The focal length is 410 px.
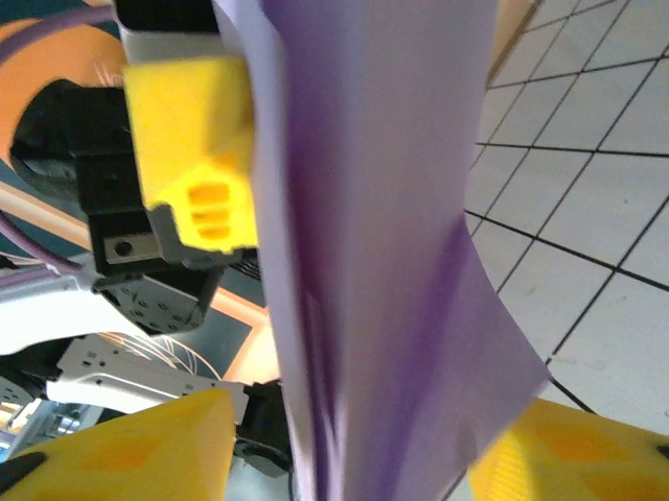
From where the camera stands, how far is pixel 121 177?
0.15 metres

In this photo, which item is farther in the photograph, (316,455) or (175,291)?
(175,291)

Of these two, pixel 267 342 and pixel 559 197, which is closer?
pixel 559 197

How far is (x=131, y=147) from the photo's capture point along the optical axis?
0.15 m

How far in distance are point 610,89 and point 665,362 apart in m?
0.30

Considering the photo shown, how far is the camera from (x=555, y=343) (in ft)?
1.11

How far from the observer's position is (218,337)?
788mm

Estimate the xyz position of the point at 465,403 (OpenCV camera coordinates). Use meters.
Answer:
(0.026, 0.030, 0.083)

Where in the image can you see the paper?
[387,262]

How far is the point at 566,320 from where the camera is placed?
13.33 inches

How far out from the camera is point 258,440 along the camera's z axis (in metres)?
0.44

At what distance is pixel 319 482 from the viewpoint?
0.08 metres

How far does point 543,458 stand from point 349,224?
48 mm

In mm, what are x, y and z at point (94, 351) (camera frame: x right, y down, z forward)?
(-247, 99, 421)

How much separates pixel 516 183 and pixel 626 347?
0.25 m

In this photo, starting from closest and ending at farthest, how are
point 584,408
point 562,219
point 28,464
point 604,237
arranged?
point 28,464 → point 584,408 → point 604,237 → point 562,219

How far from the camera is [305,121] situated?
67 mm

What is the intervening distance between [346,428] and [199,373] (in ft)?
2.58
